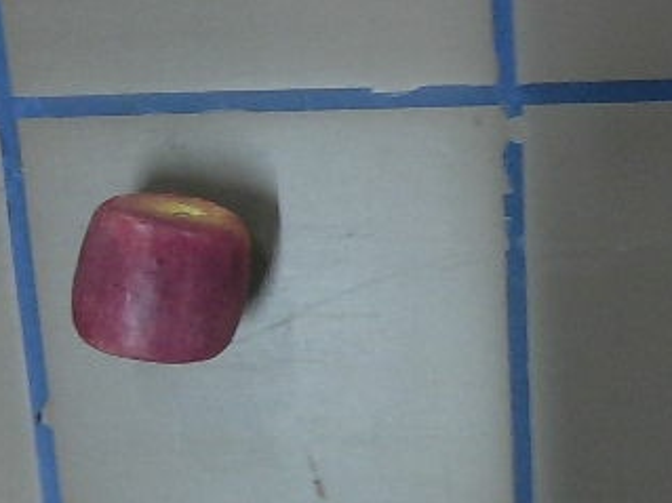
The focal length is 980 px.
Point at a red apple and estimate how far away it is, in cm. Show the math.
Position in the image: (165, 259)
Endpoints: (149, 361), (173, 194)
Apparent size = √((173 − 149)² + (361 − 194)²) = 169 px
True size ≈ 7.5 cm
Distance = focal length × true size ÷ apparent size = 980 × 7.5 ÷ 169 = 43.5 cm
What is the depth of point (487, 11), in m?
0.44
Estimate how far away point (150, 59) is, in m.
0.46
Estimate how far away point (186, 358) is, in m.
0.42
